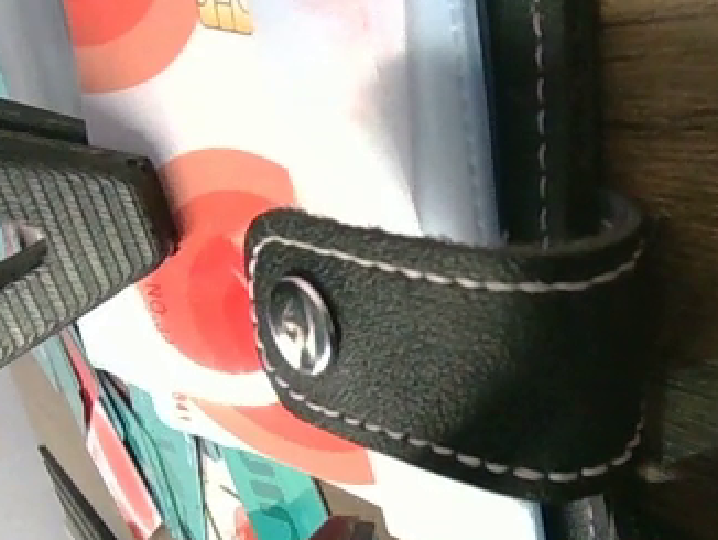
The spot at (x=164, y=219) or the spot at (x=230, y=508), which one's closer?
the spot at (x=164, y=219)
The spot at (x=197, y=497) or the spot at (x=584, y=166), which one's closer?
the spot at (x=584, y=166)
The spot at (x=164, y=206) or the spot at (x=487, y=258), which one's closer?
the spot at (x=487, y=258)
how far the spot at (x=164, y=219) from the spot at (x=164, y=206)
2 millimeters
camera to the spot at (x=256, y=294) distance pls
88 millimeters
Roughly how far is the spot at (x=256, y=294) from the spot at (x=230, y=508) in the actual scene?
175 millimeters
